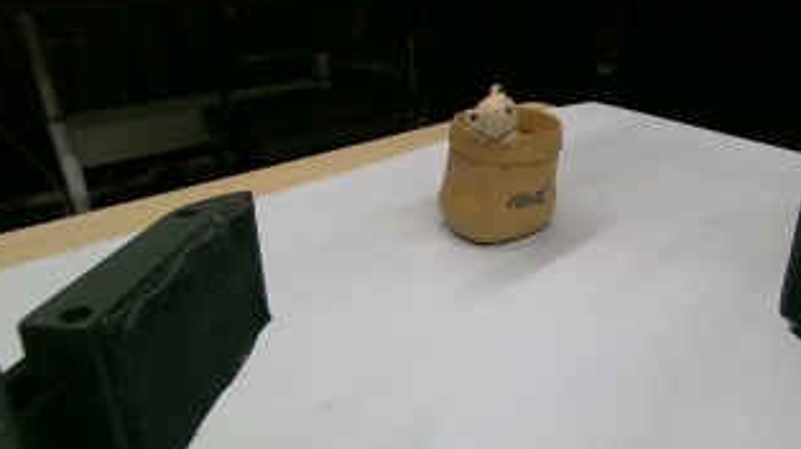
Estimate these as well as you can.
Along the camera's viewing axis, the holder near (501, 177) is 36 cm out.
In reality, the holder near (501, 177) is 7 cm wide.
